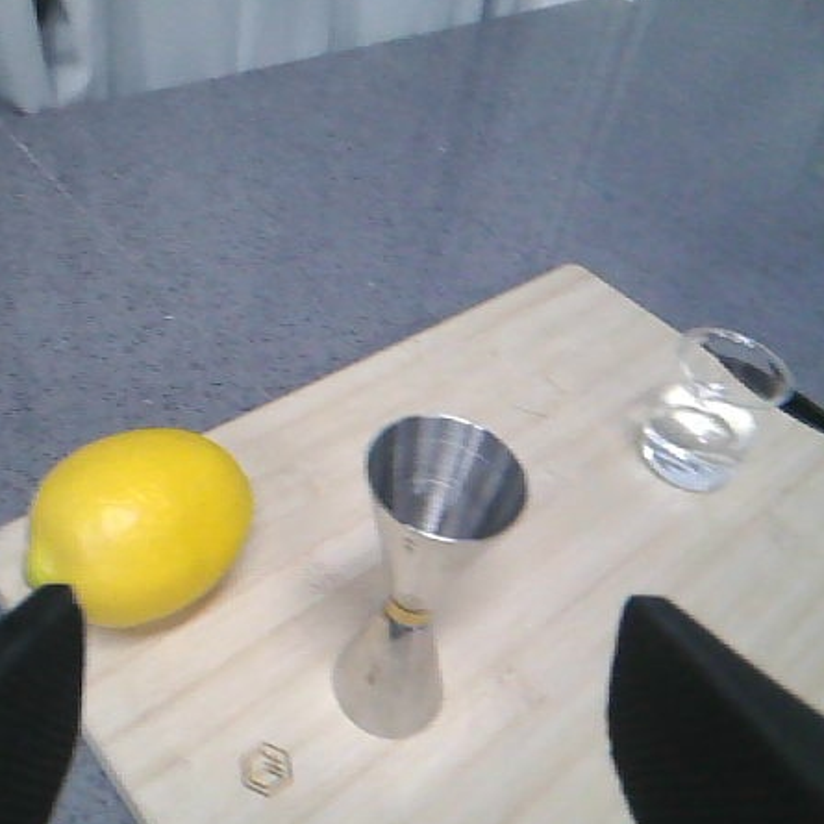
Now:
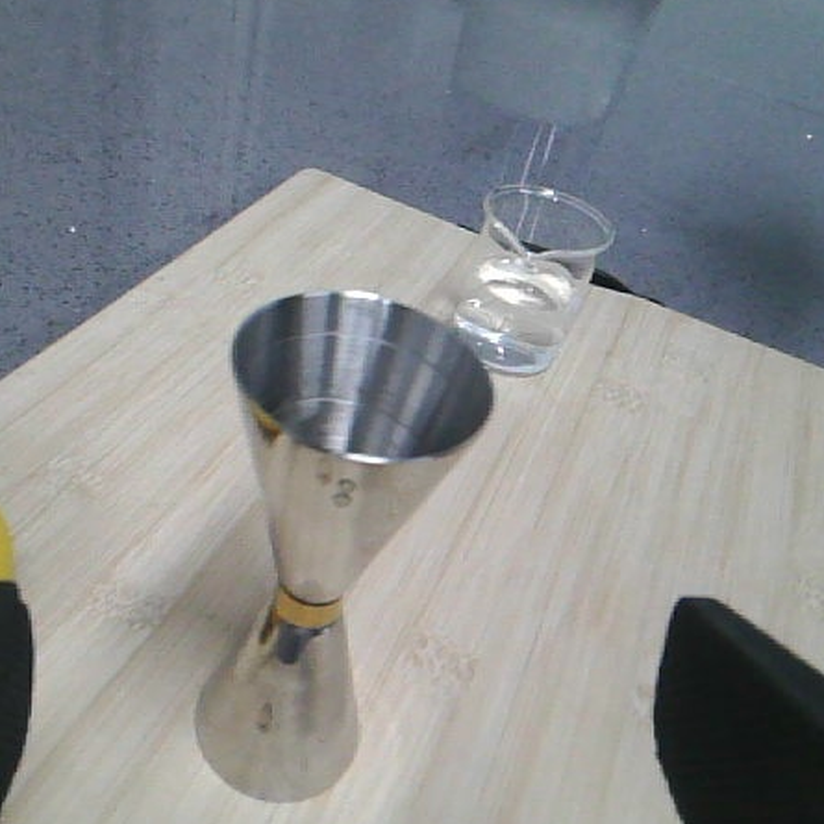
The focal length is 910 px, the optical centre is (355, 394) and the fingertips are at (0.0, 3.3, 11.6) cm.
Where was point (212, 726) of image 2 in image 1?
[343, 669]
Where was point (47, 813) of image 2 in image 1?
[231, 683]
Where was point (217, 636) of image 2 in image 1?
[365, 613]
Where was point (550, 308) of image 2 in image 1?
[731, 440]
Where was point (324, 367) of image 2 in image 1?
[435, 461]
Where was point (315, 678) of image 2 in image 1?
[406, 661]
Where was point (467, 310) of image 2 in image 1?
[656, 424]
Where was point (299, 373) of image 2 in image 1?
[415, 462]
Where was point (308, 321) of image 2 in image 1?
[424, 432]
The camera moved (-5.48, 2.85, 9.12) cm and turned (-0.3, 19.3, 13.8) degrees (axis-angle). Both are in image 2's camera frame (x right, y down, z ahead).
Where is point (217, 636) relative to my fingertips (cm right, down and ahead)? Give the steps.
Same point in image 1: (365, 613)
Lens distortion: small
With the camera's turn undone = (365, 613) rotated by (0.3, -19.3, -13.8) degrees = (106, 647)
Parallax in x = 106 - 217 = -111 px
Pixels from centre = 106 - 355 = -249 px
Depth = (focal length × move right - pixels from centre × move ahead) / parallax = (910 × (-5.48) - (-249) × 9.12) / (-111) = (-4986.8 - (-2270.88)) / (-111) = -2715.92 / (-111) = 24.5 cm
Right of the camera = (x - centre x) × depth / focal length = (217 - 355) × 24.5 / 910 = -3.7 cm
Down from the camera = (y - centre y) × depth / focal length = (636 - 394) × 24.5 / 910 = 6.5 cm
From the fingertips = (right, down, depth) - fingertips = (-3.7, 6.5, 24.5) - (0.0, 3.3, 11.6) = (-3.7, 3.2, 12.9) cm
Between the fingers? no
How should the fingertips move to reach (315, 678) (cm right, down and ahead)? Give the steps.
Same point in image 1: (406, 661)
Lens distortion: small
With the camera's turn undone = (406, 661) rotated by (0.3, -19.3, -13.8) degrees = (161, 680)
Parallax in x = 161 - 315 = -154 px
Pixels from centre = 161 - 355 = -194 px
Depth = (focal length × move right - pixels from centre × move ahead) / parallax = (910 × (-5.48) - (-194) × 9.12) / (-154) = (-4986.8 - (-1769.28)) / (-154) = -3217.52 / (-154) = 20.9 cm
Right of the camera = (x - centre x) × depth / focal length = (315 - 355) × 20.9 / 910 = -0.9 cm
Down from the camera = (y - centre y) × depth / focal length = (678 - 394) × 20.9 / 910 = 6.5 cm
From the fingertips = (right, down, depth) - fingertips = (-0.9, 6.5, 20.9) - (0.0, 3.3, 11.6) = (-0.9, 3.2, 9.3) cm
Between the fingers? no
